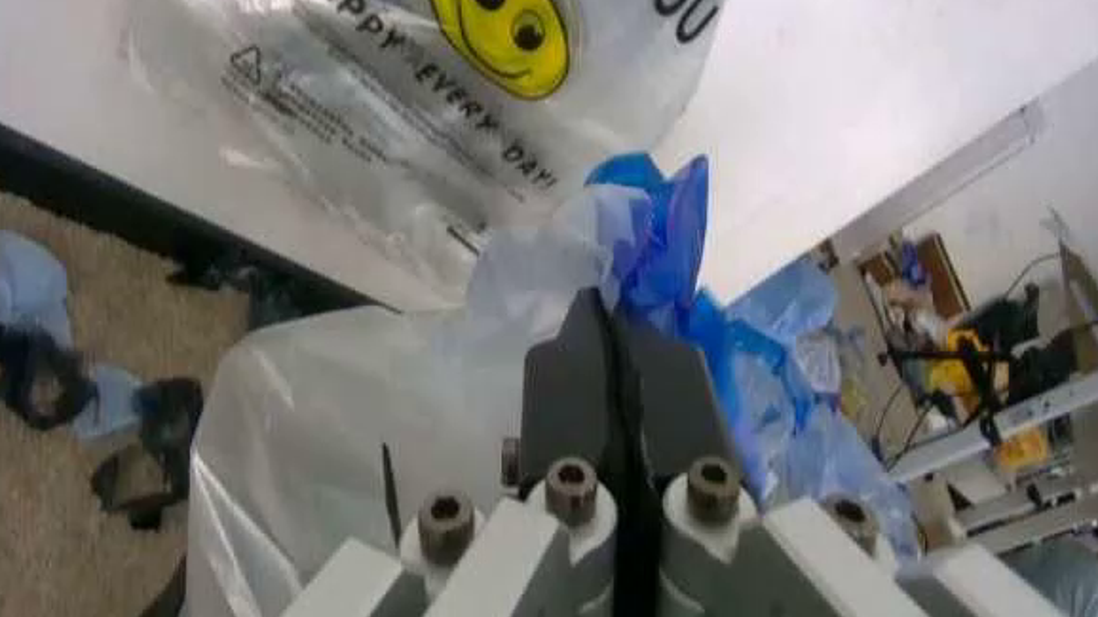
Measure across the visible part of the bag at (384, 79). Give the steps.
True size ~ 35.6 cm
Edge pixels: (147, 79), (696, 79)
Apparent size = 696 - 147 = 549 px
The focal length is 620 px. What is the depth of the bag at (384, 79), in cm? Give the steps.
Distance = focal length * true size / apparent size = 620 * 35.6 / 549 = 40.2 cm
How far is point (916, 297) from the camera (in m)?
3.778
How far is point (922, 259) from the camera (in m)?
3.910
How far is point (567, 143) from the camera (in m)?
0.451
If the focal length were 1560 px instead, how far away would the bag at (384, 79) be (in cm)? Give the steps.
Distance = focal length * true size / apparent size = 1560 * 35.6 / 549 = 101.2 cm
